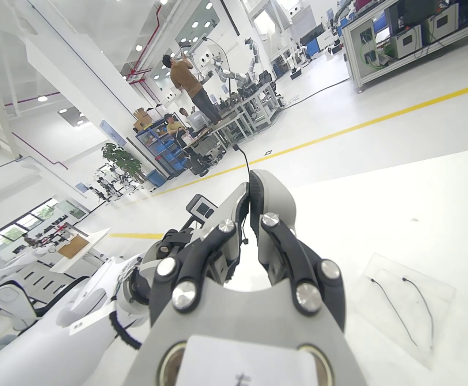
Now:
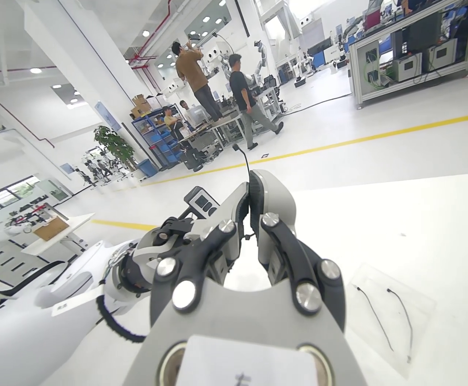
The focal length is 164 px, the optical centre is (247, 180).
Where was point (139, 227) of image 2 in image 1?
[153, 237]
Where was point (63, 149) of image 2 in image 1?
[75, 169]
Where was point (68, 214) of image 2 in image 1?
[88, 231]
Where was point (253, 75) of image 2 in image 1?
[248, 73]
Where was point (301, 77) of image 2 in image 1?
[296, 68]
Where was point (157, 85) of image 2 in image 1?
[155, 96]
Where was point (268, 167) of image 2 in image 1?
[270, 164]
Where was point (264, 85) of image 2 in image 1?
[259, 82]
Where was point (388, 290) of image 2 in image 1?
[404, 279]
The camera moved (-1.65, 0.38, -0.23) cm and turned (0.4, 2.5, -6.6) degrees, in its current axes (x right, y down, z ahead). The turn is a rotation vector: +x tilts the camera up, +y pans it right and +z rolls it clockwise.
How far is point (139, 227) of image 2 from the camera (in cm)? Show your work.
Same point in image 1: (153, 237)
Lens distortion: small
Without the rotation = (153, 237) rotated by (-0.4, -2.5, 6.6) degrees = (137, 228)
Disparity in x = 137 - 139 = -2 px, too small to triangulate
Depth ~ 241.5 cm
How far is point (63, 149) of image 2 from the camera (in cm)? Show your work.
Same point in image 1: (75, 169)
Lens distortion: small
Without the rotation = (75, 169) rotated by (-0.4, -2.5, 6.6) degrees = (62, 149)
Disparity in x = 62 - 63 = -1 px, too small to triangulate
Depth ~ 494.1 cm
